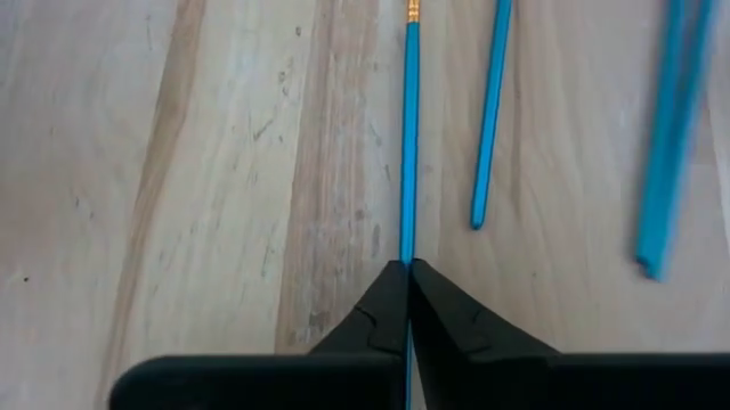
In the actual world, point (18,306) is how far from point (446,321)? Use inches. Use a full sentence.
In the real scene, point (18,306) and point (446,321) are separated by 3.7 inches, point to point.
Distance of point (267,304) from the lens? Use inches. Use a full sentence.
The estimated depth of point (267,304) from the camera is 3.1 inches.
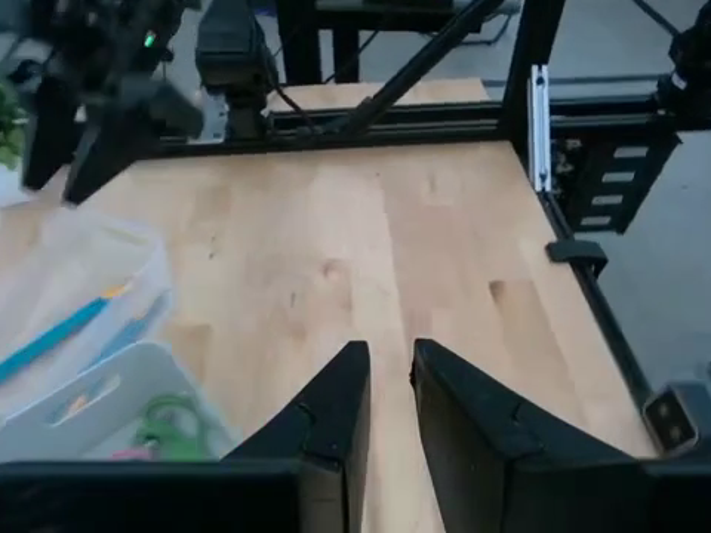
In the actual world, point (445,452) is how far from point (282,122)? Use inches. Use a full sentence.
In the real scene, point (445,452) and point (282,122) are separated by 25.5 inches, point to point.
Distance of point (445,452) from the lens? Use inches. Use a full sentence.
The estimated depth of point (445,452) from the camera is 3.2 inches.
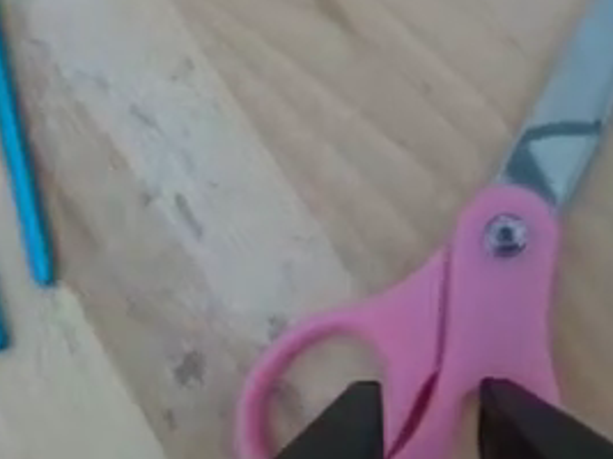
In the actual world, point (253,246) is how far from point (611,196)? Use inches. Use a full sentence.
In the real scene, point (253,246) and point (611,196) are separated by 2.5 inches, point to point.
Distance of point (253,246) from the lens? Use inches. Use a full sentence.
The estimated depth of point (253,246) from the camera is 5.5 inches.
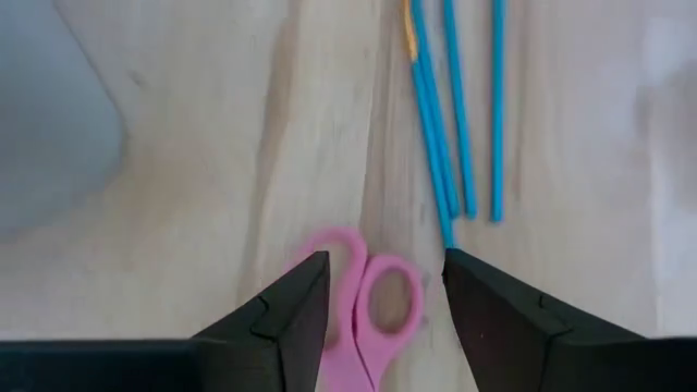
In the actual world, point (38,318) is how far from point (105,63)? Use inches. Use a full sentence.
In the real scene, point (38,318) and point (105,63) are separated by 4.2 inches, point to point.
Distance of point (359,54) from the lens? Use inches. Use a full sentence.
The estimated depth of point (359,54) from the camera is 6.4 inches.
